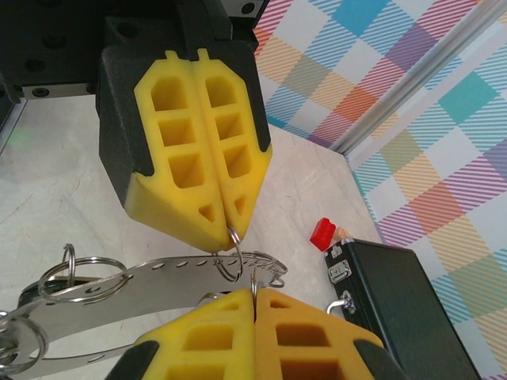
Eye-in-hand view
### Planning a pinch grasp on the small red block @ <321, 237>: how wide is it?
3.8 centimeters

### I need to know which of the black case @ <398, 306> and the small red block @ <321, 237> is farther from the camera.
the small red block

